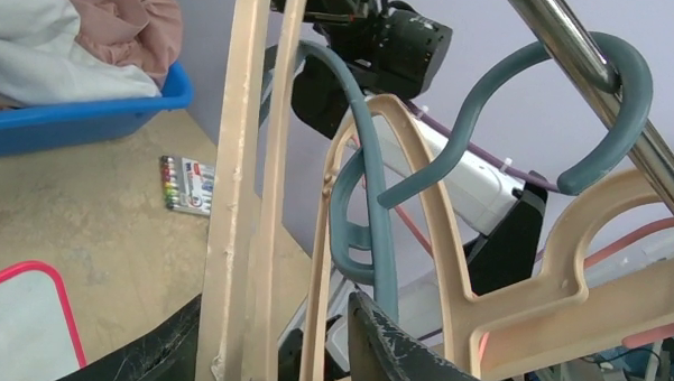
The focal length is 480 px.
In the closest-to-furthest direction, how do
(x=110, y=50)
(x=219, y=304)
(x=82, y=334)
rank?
(x=219, y=304) < (x=82, y=334) < (x=110, y=50)

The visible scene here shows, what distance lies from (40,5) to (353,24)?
1.099 feet

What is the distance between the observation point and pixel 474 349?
0.753ft

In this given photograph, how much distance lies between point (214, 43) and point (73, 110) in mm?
365

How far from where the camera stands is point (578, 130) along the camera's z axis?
74.2 centimetres

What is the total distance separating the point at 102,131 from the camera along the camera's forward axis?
65.2 centimetres

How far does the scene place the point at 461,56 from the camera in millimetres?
727

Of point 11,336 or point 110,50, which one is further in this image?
point 110,50

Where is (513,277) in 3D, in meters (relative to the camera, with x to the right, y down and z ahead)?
(0.160, 0.080, 0.444)

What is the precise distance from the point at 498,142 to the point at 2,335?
0.693m

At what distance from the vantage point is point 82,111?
1.740 ft

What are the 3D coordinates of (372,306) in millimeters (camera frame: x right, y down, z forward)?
(9, 30, 123)

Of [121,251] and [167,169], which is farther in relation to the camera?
[167,169]

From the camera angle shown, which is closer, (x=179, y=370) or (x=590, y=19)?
(x=179, y=370)

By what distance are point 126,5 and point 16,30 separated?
0.210m

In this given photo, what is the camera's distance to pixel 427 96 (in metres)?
0.761

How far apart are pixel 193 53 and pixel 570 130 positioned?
0.633 metres

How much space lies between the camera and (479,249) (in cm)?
45.8

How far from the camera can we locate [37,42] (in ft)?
1.692

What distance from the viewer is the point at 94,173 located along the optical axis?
25.69 inches

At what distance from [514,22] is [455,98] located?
0.127 metres

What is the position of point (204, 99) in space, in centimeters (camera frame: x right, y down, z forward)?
(-24.4, -16.7, 88.3)

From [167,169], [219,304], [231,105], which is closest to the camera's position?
[219,304]
